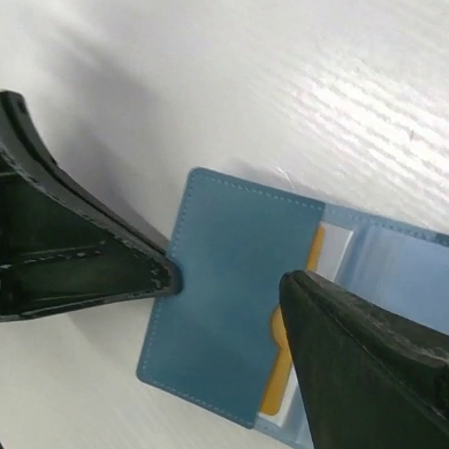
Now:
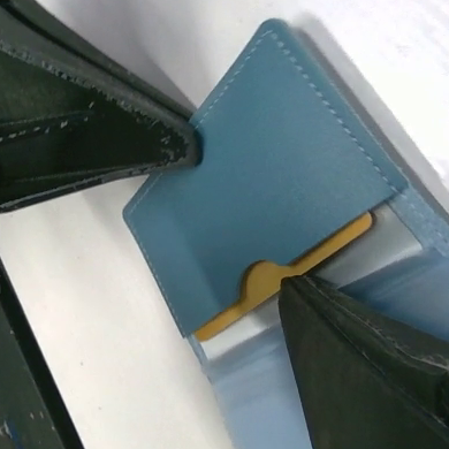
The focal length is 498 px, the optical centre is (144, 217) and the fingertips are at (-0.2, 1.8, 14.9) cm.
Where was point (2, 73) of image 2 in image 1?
[44, 214]
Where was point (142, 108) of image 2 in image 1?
[139, 246]
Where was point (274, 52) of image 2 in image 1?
[209, 184]
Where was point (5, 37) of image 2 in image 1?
[51, 188]
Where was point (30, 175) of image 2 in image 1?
[47, 296]
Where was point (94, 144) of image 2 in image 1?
[100, 273]
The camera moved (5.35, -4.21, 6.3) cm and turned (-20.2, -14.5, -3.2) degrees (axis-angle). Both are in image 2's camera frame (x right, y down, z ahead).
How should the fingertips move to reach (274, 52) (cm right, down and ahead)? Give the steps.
Match in image 1: (209, 184)
Lens distortion: small
Without the rotation = (209, 184) rotated by (20.2, 14.5, 3.2) degrees = (367, -7)
Disparity in x = 367 - 274 = 93 px
Pixels from centre = 367 - 144 = 223 px
Depth = (focal length * move right - pixels from centre * move ahead) / disparity = (498 * 5.35 - 223 * 6.3) / 93 = (2664.3 - 1404.9) / 93 = 1259.4 / 93 = 13.5 cm
Right of the camera = (x - centre x) * depth / focal length = (274 - 144) * 13.5 / 498 = 3.5 cm
Down from the camera = (y - centre y) * depth / focal length = (52 - 217) * 13.5 / 498 = -4.5 cm
From the fingertips = (right, down, depth) - fingertips = (3.5, -4.5, 13.5) - (-0.2, 1.8, 14.9) = (3.7, -6.3, -1.4) cm
Would the fingertips close on that exact spot? no
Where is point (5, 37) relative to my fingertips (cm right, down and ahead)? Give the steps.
Match in image 1: (51, 188)
Lens distortion: small
Without the rotation = (51, 188) rotated by (20.2, 14.5, 3.2) degrees = (184, -1)
Disparity in x = 184 - 5 = 179 px
Pixels from centre = 184 - 144 = 40 px
Depth = (focal length * move right - pixels from centre * move ahead) / disparity = (498 * 5.35 - 40 * 6.3) / 179 = (2664.3 - 252) / 179 = 2412.3 / 179 = 13.5 cm
Right of the camera = (x - centre x) * depth / focal length = (5 - 144) * 13.5 / 498 = -3.8 cm
Down from the camera = (y - centre y) * depth / focal length = (37 - 217) * 13.5 / 498 = -4.9 cm
From the fingertips = (right, down, depth) - fingertips = (-3.8, -4.9, 13.5) - (-0.2, 1.8, 14.9) = (-3.6, -6.7, -1.4) cm
Would the fingertips close on that exact spot? no
